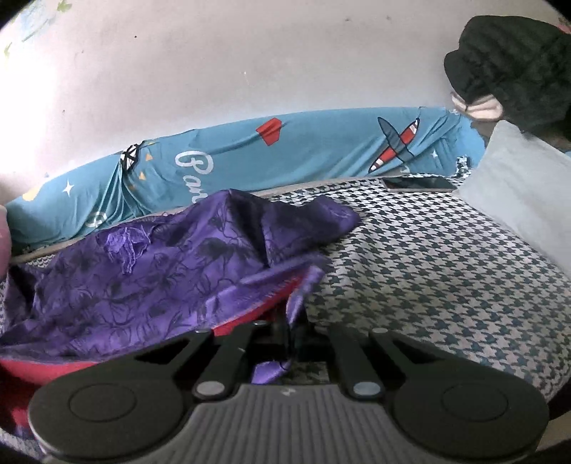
What is the direct line distance between the purple garment at (150,278) and the long blue bumper pillow at (285,153)? 37.5 cm
In terms of distance to the camera, which is greater: the surface at (187,156) or the purple garment at (150,278)? the surface at (187,156)
What's the camera's distance to the long blue bumper pillow at (285,153)? 55.1 cm
